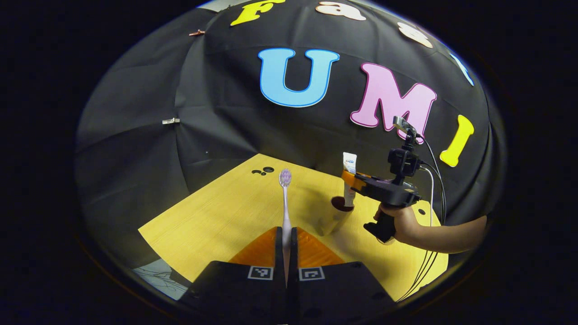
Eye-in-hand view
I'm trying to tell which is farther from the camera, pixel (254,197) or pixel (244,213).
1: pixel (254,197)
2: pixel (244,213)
1
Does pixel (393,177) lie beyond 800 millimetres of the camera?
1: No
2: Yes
1
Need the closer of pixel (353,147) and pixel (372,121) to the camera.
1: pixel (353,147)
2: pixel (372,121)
2
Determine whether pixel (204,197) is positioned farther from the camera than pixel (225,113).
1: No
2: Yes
1
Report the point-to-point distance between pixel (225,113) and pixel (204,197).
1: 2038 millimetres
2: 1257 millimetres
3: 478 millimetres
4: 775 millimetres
3
